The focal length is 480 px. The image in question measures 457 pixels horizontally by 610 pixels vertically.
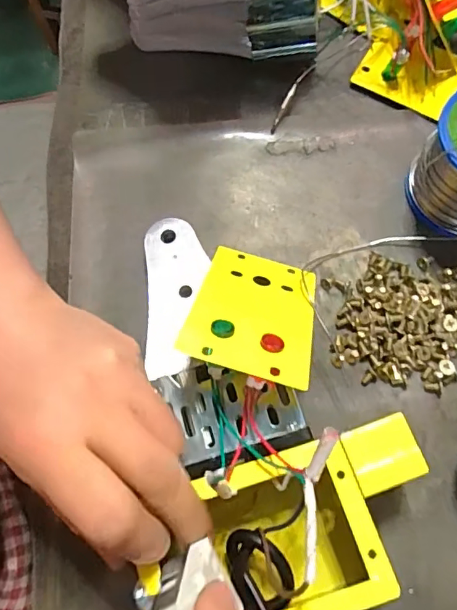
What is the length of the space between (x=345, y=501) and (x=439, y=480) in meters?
0.07

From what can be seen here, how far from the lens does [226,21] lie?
0.29 m

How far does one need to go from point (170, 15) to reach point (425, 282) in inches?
9.30

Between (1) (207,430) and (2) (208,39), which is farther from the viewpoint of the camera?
(2) (208,39)

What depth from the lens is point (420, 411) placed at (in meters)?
0.26

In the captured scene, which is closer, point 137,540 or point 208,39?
point 137,540

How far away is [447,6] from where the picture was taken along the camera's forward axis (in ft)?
0.92

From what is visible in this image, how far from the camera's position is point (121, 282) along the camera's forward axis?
0.943 ft

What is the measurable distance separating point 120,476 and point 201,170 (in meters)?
0.19

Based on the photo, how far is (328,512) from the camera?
9.96 inches

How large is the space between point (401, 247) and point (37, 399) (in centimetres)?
21.1

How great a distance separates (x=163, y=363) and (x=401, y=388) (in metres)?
0.13

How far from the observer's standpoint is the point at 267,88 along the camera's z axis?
12.20 inches

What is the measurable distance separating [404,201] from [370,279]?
58mm

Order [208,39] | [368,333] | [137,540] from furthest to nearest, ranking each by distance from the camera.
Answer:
1. [208,39]
2. [368,333]
3. [137,540]

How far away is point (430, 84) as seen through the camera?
30.8cm

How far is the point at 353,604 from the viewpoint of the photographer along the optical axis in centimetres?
20.5

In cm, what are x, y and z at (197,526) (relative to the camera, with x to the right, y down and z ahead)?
(-1.3, 8.7, 20.7)

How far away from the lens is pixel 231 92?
312mm

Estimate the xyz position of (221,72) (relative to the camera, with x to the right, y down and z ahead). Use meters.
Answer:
(-0.005, -0.163, 0.316)

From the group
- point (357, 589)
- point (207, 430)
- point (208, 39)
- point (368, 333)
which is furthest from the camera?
point (208, 39)

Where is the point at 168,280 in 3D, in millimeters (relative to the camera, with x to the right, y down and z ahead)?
(-34, -15, 268)
